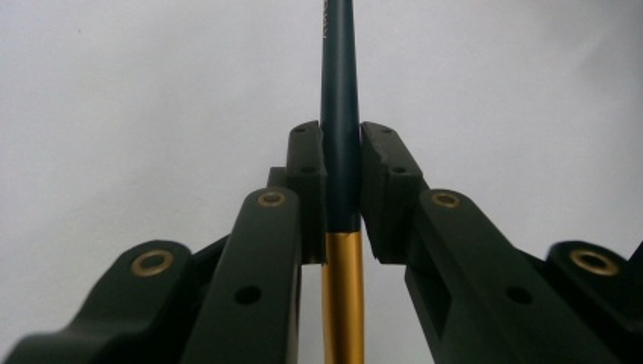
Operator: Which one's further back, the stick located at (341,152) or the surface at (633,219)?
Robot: the surface at (633,219)
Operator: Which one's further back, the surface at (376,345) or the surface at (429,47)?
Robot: the surface at (429,47)
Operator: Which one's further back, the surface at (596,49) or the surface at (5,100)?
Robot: the surface at (596,49)
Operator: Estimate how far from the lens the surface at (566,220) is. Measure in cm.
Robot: approximately 21.5 cm
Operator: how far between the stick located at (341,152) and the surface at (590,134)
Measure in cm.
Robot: approximately 23.0 cm
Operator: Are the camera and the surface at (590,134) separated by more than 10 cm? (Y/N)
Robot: Y
